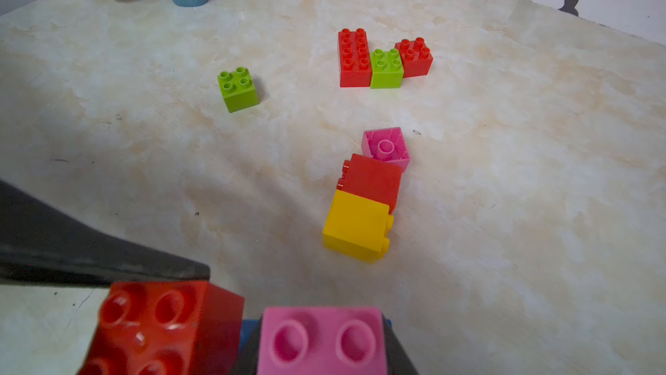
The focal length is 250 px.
Distance from the fingertips to the pink four-stud plastic brick @ x=323, y=369: 3 cm.
